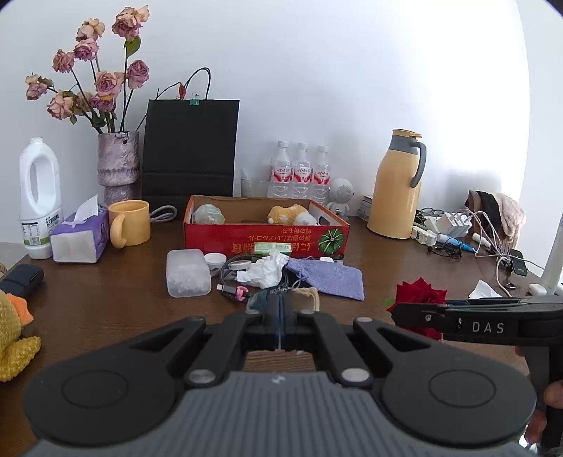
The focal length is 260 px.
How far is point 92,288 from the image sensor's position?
1.097 feet

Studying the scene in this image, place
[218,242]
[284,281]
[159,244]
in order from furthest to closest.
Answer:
[159,244], [218,242], [284,281]

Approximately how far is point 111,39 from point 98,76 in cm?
30.2

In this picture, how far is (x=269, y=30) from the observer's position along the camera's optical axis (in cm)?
64.1

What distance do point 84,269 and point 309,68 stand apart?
0.811m

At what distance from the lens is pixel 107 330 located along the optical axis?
264 millimetres

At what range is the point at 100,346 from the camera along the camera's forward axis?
23.7cm

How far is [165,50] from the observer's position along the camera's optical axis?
0.599m

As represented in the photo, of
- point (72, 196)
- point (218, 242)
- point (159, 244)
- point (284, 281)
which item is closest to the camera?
point (284, 281)

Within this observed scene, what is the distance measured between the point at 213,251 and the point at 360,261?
1.007 ft

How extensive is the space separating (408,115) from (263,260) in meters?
0.811

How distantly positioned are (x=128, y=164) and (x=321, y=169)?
56.9 cm

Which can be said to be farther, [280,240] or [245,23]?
[245,23]

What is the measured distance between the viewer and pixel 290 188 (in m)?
0.787

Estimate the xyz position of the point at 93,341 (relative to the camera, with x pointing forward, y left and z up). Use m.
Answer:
(0.241, 0.225, -0.128)

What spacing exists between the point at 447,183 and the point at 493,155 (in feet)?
1.337

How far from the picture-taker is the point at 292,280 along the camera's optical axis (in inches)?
16.51

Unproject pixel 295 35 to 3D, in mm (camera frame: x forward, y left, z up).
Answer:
(660, -51, 637)

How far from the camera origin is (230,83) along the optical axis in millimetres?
686

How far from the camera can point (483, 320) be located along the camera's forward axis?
111mm

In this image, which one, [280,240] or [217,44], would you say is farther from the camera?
[217,44]

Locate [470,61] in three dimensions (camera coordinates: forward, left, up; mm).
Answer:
(770, -887, 808)

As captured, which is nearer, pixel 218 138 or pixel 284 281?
pixel 284 281
